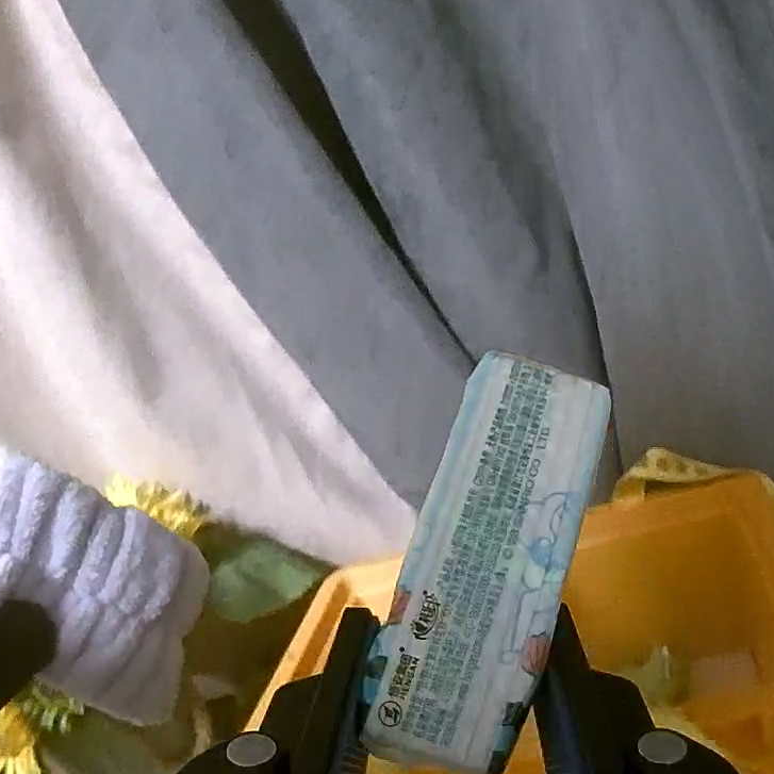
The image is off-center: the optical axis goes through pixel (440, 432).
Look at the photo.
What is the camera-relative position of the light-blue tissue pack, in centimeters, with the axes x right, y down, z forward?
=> (0.1, 3.3, 10.0)
